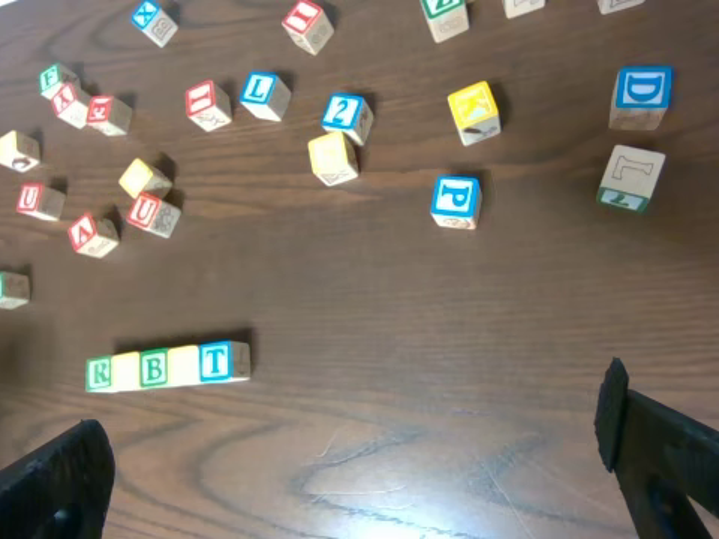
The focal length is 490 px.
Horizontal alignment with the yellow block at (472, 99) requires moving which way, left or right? right
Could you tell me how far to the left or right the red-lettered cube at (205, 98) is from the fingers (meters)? left 0.129
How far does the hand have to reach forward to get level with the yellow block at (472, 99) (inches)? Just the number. 11.9
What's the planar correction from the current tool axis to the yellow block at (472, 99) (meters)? right 0.092, then up 0.036
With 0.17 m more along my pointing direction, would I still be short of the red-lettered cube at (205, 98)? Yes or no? Yes
